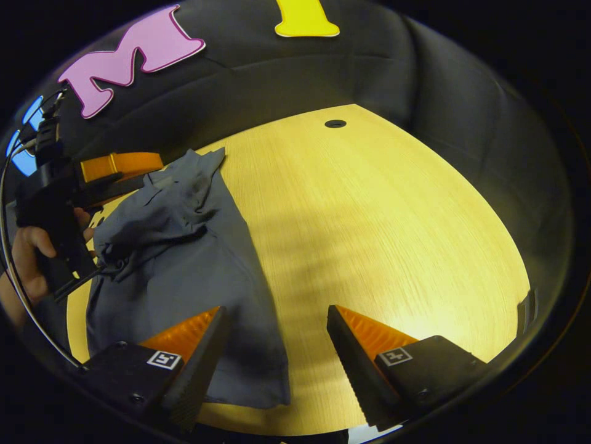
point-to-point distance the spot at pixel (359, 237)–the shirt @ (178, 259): 26.6 cm
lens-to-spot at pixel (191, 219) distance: 25.9 cm
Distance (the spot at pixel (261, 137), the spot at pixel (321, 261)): 40.0 cm
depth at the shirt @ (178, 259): 26.3 cm
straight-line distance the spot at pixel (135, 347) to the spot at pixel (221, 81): 53.7 cm
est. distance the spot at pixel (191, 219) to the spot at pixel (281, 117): 44.3 cm
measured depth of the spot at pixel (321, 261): 22.8 cm
